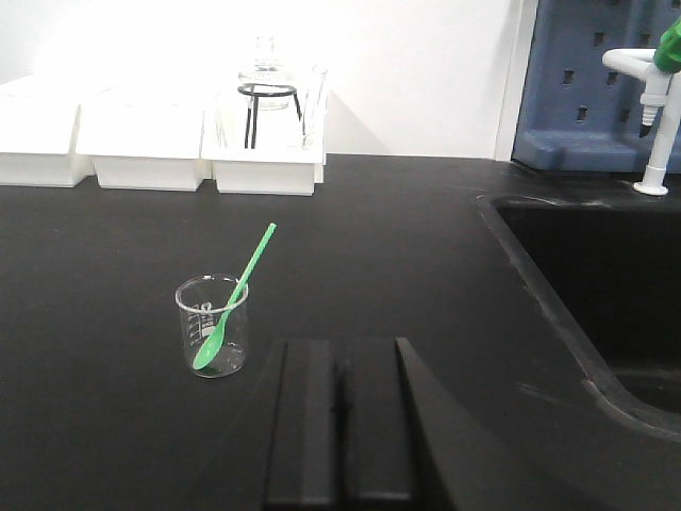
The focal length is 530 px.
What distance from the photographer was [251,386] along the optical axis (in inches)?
14.41

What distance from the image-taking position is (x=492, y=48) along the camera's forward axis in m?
0.829

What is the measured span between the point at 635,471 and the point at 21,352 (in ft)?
1.378

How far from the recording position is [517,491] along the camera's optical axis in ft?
0.219

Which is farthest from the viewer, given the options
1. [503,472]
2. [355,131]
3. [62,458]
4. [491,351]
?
[355,131]

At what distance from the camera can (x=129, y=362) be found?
385mm

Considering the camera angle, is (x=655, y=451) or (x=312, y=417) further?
(x=655, y=451)

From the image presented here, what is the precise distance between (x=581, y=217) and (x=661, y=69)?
0.228 m

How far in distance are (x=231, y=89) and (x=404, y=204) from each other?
32.9 cm

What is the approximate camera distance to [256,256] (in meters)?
0.386

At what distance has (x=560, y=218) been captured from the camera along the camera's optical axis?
0.710 m

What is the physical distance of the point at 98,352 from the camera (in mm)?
394

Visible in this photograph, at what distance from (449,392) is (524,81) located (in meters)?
0.625

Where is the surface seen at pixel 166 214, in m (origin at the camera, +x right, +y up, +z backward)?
(-0.208, 0.030, -0.632)

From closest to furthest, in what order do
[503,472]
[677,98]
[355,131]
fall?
[503,472] → [677,98] → [355,131]

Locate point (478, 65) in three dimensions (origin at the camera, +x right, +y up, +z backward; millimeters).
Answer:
(220, 278, -840)

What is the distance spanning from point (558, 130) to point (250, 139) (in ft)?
1.625

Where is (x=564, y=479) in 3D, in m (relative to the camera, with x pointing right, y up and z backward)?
(0.130, -0.139, -0.307)

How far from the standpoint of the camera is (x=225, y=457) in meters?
0.078

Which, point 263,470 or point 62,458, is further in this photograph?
point 62,458

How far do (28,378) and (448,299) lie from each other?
337mm

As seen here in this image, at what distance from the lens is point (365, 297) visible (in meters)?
0.478

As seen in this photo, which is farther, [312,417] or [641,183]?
[641,183]
